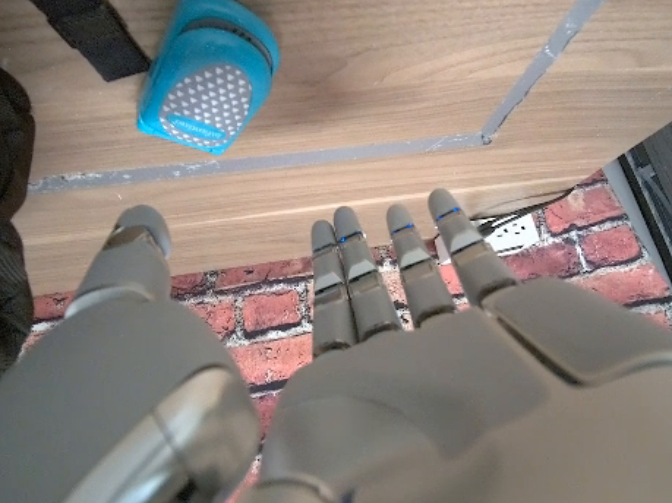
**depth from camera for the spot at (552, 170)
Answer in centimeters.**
39.4 centimeters

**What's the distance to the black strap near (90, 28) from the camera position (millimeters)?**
154 millimeters

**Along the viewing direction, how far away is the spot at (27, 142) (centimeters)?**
18.2 centimeters

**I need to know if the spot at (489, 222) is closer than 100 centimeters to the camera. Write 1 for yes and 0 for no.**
1

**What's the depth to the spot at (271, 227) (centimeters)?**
40.7 centimeters

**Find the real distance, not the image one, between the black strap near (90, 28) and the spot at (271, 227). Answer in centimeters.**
26.4 centimeters

